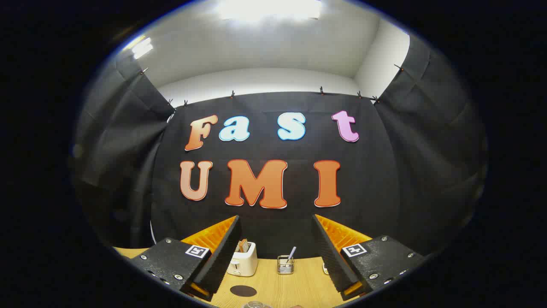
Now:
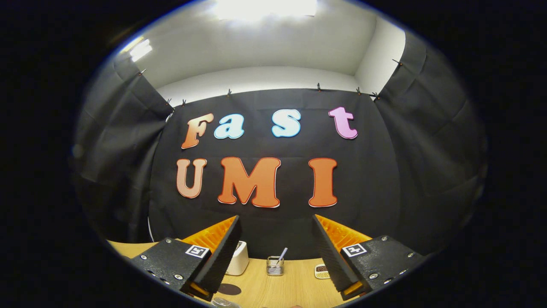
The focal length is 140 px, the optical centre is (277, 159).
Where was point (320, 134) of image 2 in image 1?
[324, 137]
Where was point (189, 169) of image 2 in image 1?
[194, 171]
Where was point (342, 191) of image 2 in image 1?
[345, 191]
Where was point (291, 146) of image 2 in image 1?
[296, 149]
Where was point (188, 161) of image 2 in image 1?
[192, 164]
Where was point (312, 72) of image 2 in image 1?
[313, 74]
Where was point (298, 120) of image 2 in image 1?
[303, 124]
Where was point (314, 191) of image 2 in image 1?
[319, 191]
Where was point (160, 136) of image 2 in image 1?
[161, 137]
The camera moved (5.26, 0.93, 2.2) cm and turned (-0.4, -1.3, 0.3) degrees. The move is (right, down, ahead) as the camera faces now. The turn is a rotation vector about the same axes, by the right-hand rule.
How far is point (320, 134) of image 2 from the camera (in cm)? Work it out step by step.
In image 1: (324, 137)
Lens distortion: small
With the camera's turn undone = (324, 137) rotated by (0.4, 1.3, -0.3) degrees = (327, 136)
Parallax in x = 327 - 320 = 7 px, too small to triangulate
Depth by eye: about 79.1 cm
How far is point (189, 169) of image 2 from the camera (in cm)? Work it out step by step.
In image 1: (194, 171)
Lens distortion: too large to triangulate
Depth by eye: about 80.7 cm
